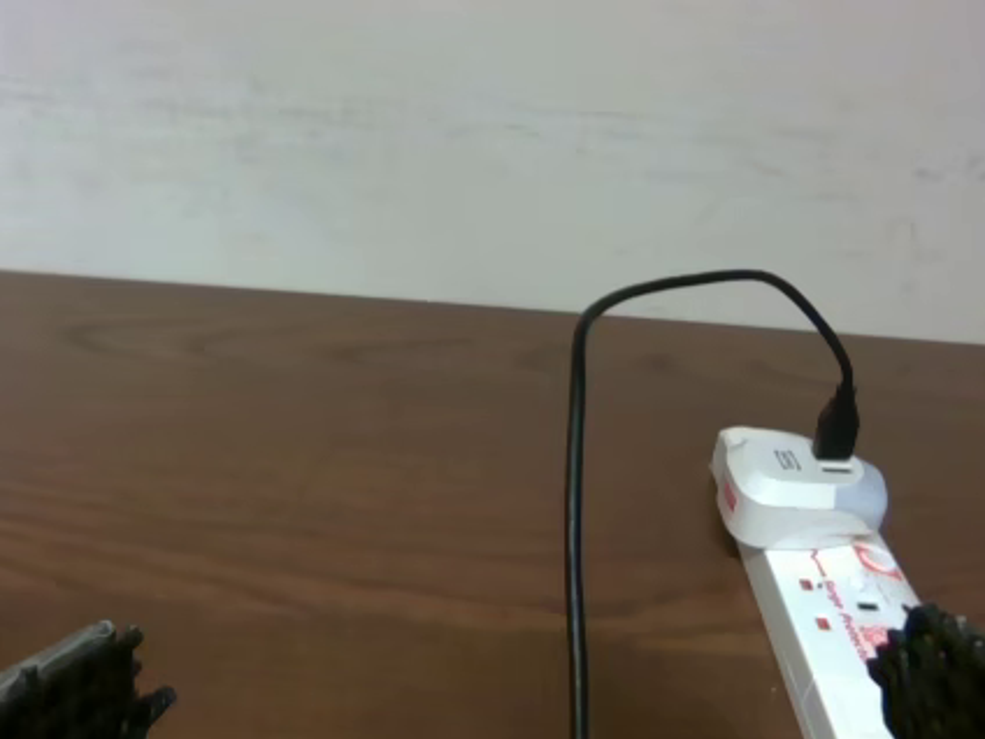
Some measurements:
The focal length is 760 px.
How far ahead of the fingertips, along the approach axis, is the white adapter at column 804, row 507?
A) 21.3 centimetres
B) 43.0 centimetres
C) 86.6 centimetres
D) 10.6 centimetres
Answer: A
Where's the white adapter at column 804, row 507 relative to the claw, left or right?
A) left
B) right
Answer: B
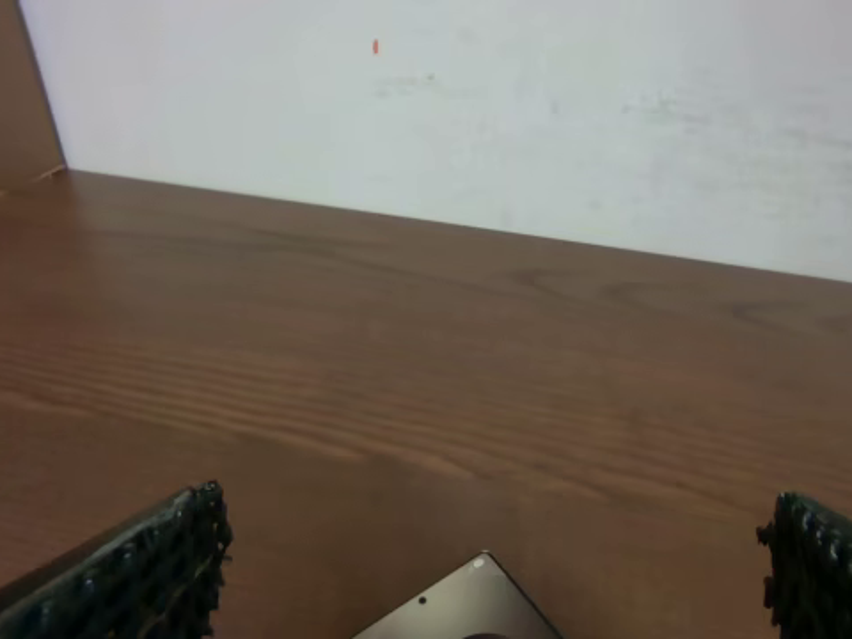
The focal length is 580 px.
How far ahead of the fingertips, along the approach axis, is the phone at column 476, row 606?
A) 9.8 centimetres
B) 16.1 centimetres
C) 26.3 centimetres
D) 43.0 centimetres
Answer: A
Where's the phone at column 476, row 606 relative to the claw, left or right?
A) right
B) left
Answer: B
